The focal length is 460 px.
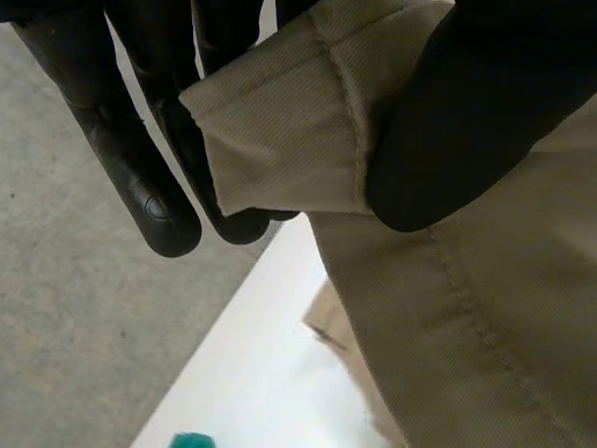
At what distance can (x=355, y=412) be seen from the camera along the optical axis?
309 mm

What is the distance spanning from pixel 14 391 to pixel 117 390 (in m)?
0.125

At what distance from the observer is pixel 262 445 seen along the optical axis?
367mm

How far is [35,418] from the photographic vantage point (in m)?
0.571

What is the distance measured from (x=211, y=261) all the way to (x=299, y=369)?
315 millimetres

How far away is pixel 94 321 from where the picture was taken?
0.606 metres

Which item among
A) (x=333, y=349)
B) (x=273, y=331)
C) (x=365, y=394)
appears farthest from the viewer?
(x=273, y=331)

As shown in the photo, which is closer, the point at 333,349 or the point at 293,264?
the point at 333,349

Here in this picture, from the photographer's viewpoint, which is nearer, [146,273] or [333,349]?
[333,349]

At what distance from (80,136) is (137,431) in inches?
16.36

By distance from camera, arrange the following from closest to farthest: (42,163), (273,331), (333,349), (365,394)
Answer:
(365,394) → (333,349) → (273,331) → (42,163)

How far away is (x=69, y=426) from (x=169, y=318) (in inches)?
7.47

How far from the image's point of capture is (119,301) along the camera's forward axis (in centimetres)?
62.0

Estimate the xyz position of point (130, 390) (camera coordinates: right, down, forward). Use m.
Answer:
(-0.237, 0.234, 0.622)

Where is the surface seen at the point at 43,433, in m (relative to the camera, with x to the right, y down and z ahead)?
(-0.335, 0.275, 0.574)

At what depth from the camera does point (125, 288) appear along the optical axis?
0.624 m

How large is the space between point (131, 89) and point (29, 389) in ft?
1.387

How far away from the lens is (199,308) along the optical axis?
66.7 cm

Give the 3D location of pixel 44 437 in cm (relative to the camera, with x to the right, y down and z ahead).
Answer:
(-33.4, 28.0, 57.5)

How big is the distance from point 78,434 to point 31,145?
15.28 inches

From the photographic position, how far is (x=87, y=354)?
60.0 centimetres

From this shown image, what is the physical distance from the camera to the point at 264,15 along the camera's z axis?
721mm

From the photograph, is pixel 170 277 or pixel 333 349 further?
pixel 170 277
